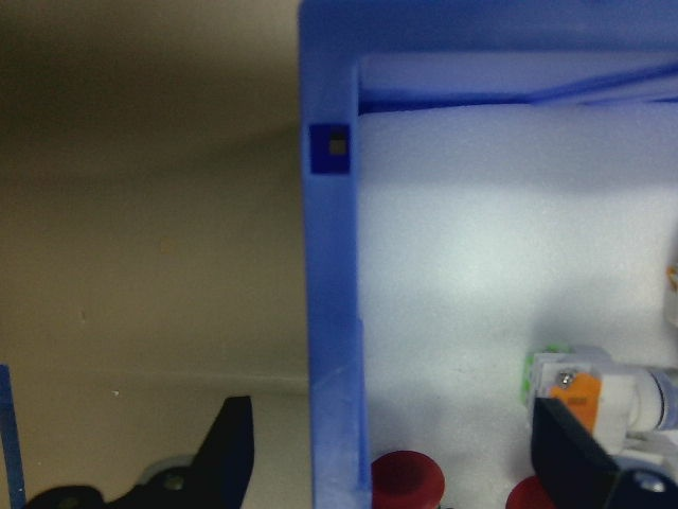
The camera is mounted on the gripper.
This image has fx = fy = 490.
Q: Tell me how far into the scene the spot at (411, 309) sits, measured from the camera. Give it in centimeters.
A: 23.0 cm.
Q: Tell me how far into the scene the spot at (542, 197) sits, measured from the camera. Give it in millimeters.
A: 220 mm.
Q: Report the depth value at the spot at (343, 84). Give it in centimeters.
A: 9.8 cm.
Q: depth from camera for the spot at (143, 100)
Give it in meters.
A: 0.228 m.
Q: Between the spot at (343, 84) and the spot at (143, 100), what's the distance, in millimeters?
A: 165 mm.
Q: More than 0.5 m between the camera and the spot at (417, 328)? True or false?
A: False.
